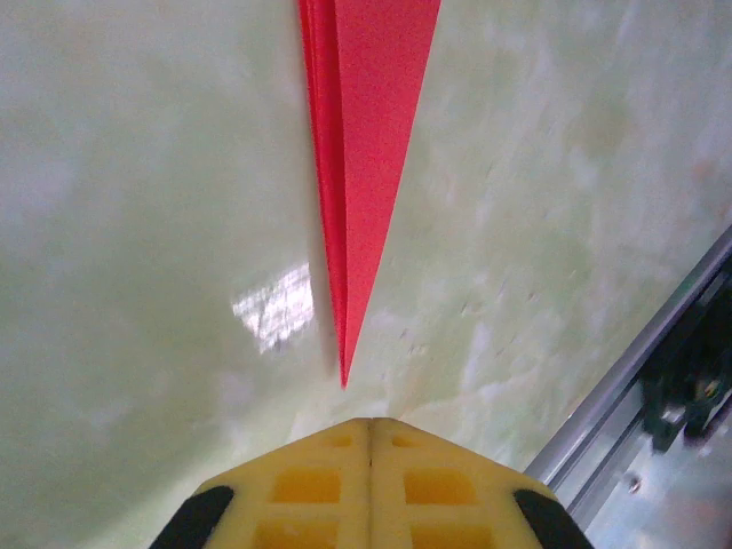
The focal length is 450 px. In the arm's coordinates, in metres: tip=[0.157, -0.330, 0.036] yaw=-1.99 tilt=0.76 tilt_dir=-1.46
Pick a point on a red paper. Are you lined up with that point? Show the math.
Red paper: at (367, 46)
Spot straight below the gripper: (307, 377)
Gap right in the picture ~ 0.013 m
Gap up in the picture ~ 0.080 m
Picture right, in the arm's axes = (cos(yaw), sin(yaw)) = (cos(-1.99), sin(-1.99)) = (-0.407, -0.913)
Picture up, in the arm's axes = (-sin(yaw), cos(yaw)) = (0.913, -0.407)
Move = gap right * picture right + gap up * picture up = 0.013 * (-0.407, -0.913) + 0.080 * (0.913, -0.407) = (0.068, -0.044) m
Goal = tip + move = (0.157, -0.330) + (0.068, -0.044) = (0.225, -0.374) m
Distance to move = sqrt(0.068**2 + (-0.044)**2) = 0.081 m
Lined up (within 0.02 m)? 0.081 >= 0.02, so no
